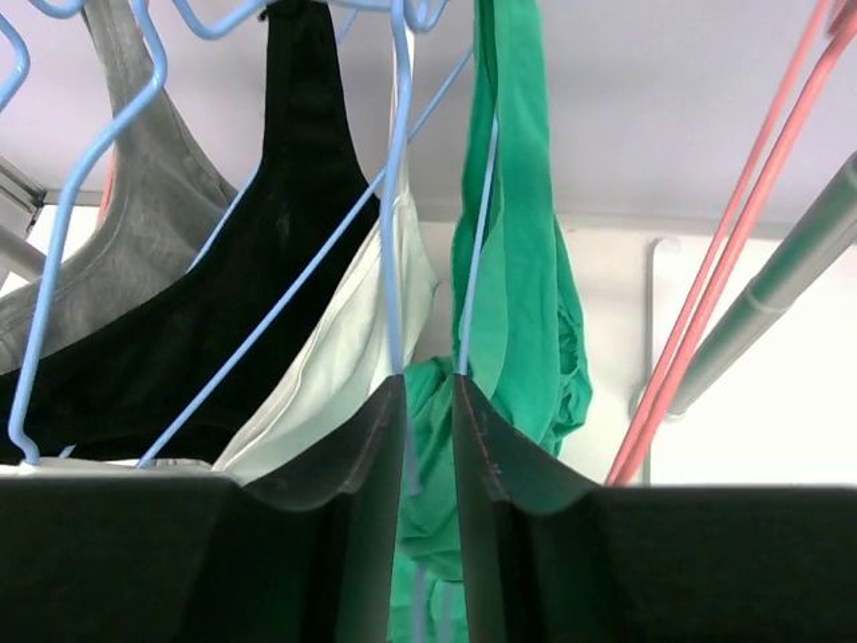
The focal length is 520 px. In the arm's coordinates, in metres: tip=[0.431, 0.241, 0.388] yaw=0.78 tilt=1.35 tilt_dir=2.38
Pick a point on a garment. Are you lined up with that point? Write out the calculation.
Garment: pixel (170, 194)
Where the gripper would land, going straight down: (474, 527)
Offset right in the picture ~ -0.197 m
Offset up in the picture ~ 0.198 m
Picture right, in the arm's axes = (cos(yaw), sin(yaw)) = (cos(0.78), sin(0.78)) = (0.711, 0.703)
Picture up, in the arm's axes = (-sin(yaw), cos(yaw)) = (-0.703, 0.711)
Move = offset right * picture right + offset up * picture up = -0.197 * (0.711, 0.703) + 0.198 * (-0.703, 0.711) = (-0.279, 0.002) m
New position = tip + move = (0.431, 0.241) + (-0.279, 0.002) = (0.152, 0.243) m
Length of the move = sqrt((-0.279)**2 + 0.002**2) = 0.279 m
Lined up (within 0.02 m)? 0.279 >= 0.02, so no
